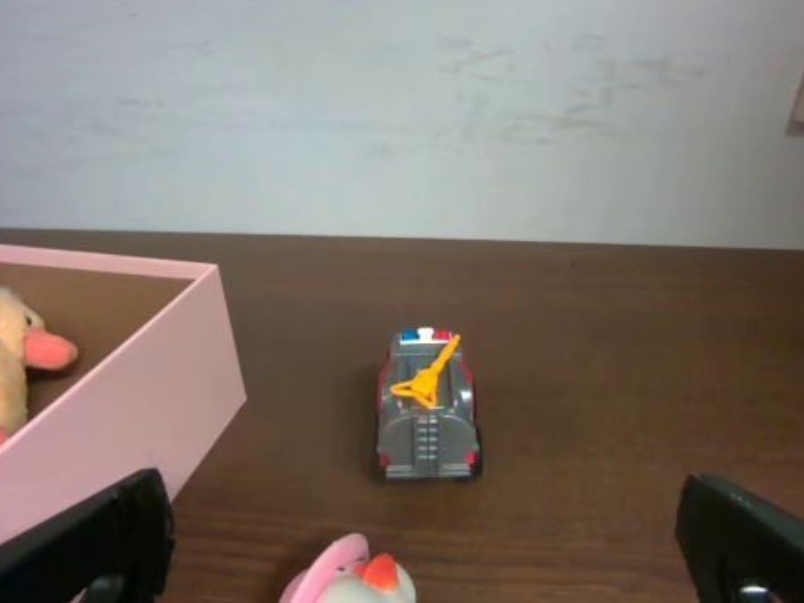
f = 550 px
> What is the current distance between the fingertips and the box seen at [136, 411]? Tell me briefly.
approx 217 mm
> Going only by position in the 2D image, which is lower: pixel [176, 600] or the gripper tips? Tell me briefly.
In the 2D image, pixel [176, 600] appears lower than the gripper tips.
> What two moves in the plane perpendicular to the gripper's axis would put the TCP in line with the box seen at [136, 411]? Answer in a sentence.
Move the gripper 142 mm to the left and 85 mm down.
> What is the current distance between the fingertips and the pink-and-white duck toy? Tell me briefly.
approx 154 mm
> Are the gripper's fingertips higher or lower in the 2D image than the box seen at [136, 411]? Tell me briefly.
In the 2D image, the gripper's fingertips appear lower than the box seen at [136, 411].
